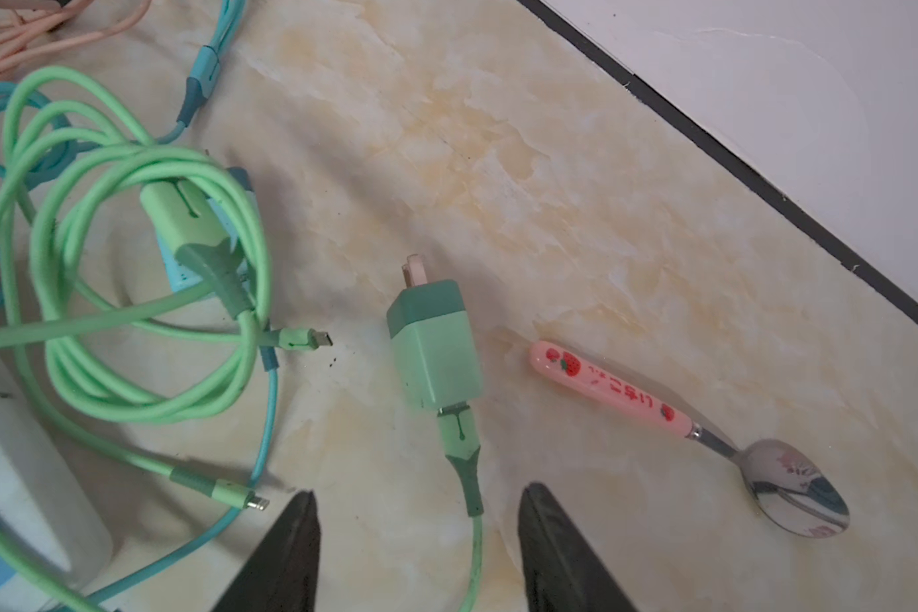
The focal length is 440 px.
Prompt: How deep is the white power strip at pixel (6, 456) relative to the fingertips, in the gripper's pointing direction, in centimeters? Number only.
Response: 3.8

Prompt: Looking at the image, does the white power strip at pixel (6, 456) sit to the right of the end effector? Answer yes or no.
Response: no

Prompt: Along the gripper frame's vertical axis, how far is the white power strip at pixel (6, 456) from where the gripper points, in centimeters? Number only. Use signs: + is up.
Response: -2.9

